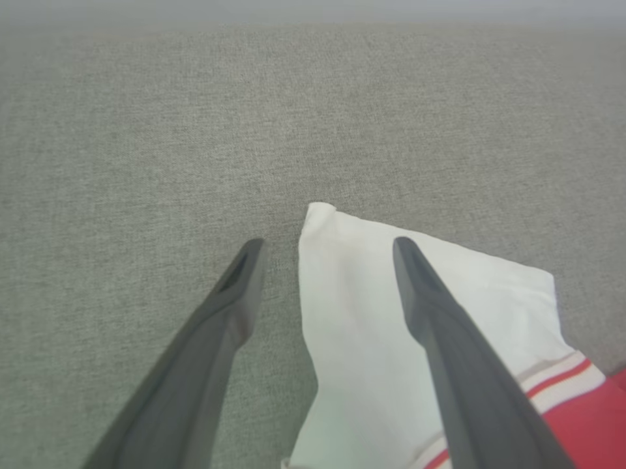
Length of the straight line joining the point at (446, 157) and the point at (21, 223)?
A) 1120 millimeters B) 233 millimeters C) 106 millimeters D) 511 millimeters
B

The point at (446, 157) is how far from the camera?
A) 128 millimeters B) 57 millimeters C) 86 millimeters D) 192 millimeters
D

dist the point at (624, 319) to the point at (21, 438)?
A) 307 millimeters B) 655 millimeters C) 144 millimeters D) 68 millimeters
A

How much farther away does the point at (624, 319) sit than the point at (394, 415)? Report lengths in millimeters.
24 millimeters

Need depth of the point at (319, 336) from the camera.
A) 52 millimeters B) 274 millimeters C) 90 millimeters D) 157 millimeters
D

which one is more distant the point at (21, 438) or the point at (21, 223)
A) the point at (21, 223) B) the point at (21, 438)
A

